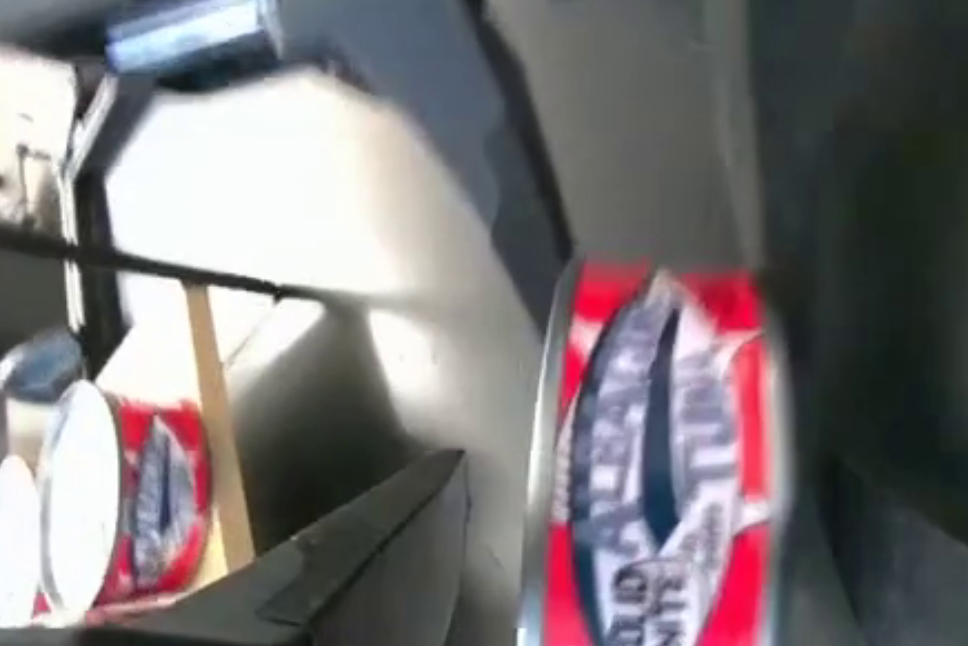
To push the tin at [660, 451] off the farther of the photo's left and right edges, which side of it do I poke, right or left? Right
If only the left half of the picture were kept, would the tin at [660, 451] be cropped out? Yes
